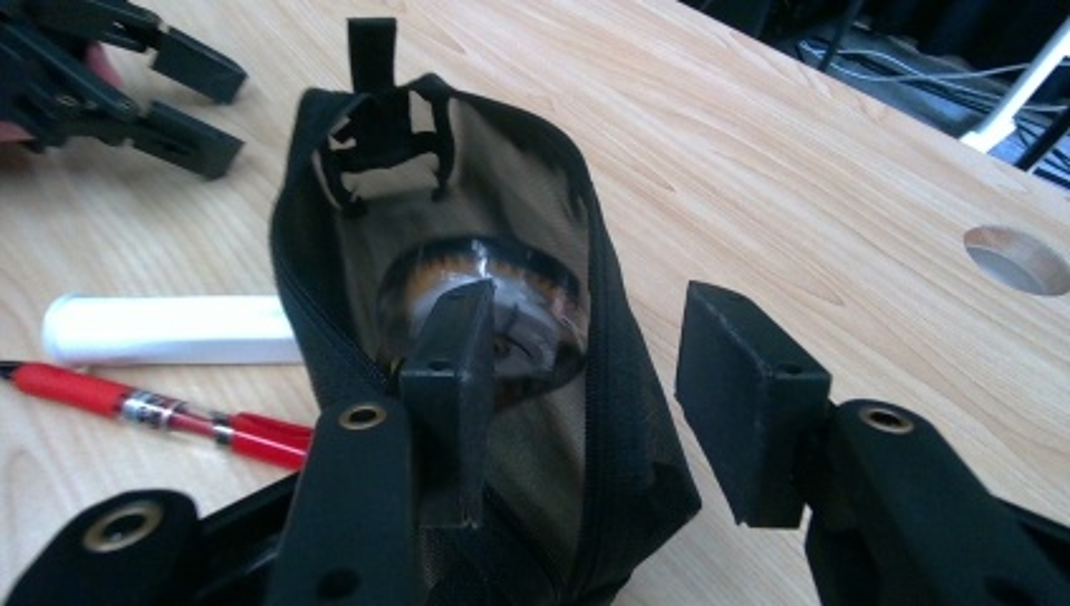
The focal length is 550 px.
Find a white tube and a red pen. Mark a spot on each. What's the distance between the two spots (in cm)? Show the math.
White tube: at (102, 332), depth: about 18.5 cm
Red pen: at (268, 440), depth: about 17.8 cm
Offset in the image plane: about 7.0 cm
Depth offset = 18.5 - 17.8 = 0.7 cm
Straight-line distance = sqrt(offset in the image plane^2 + depth offset^2) = sqrt(7.0^2 + 0.7^2) = 7.0 cm
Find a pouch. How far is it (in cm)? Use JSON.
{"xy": [435, 198], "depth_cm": 26.0}
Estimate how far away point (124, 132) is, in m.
0.23
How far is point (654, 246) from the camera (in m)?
0.26
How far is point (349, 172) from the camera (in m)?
0.24
